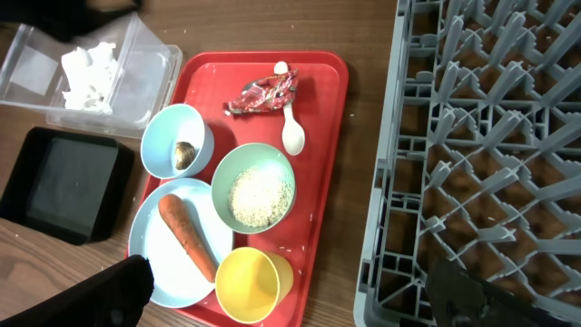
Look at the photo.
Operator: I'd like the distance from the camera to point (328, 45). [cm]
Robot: 45.2 centimetres
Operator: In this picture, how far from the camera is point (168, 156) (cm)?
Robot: 46.2 centimetres
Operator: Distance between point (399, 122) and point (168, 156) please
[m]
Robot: 0.342 metres
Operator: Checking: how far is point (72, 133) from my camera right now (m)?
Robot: 0.563 metres
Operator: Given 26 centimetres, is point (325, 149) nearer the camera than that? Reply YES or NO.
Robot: NO
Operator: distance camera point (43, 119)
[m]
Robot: 0.643 metres
